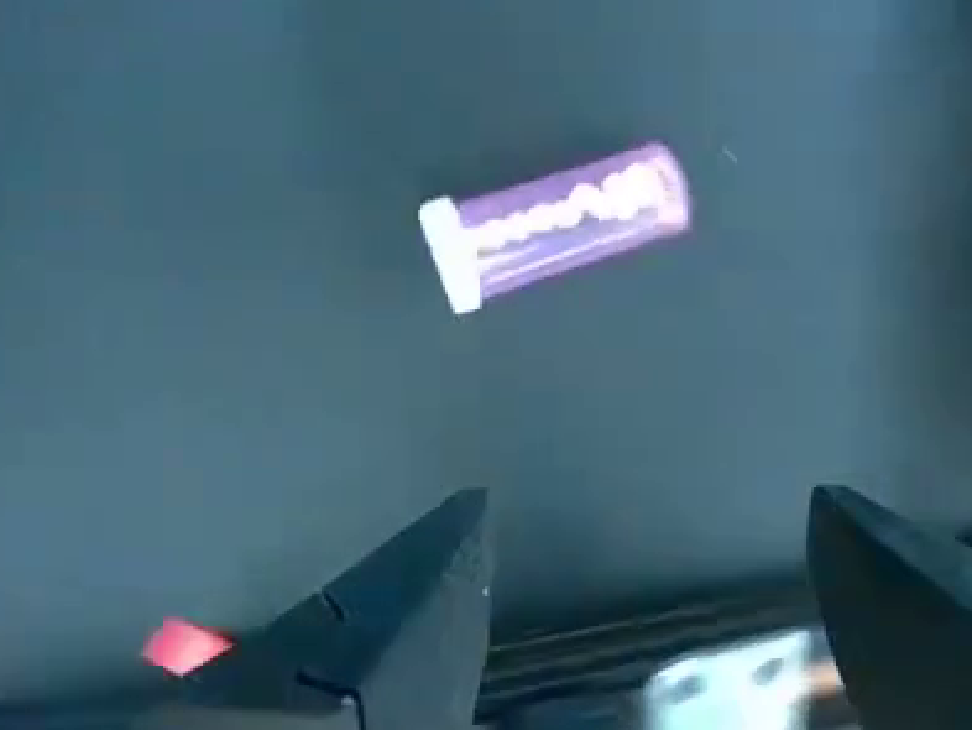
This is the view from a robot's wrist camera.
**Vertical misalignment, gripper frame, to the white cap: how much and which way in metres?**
Up 0.022 m.

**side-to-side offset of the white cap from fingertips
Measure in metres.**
Left 0.044 m.

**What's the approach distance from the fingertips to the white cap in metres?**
0.095 m.

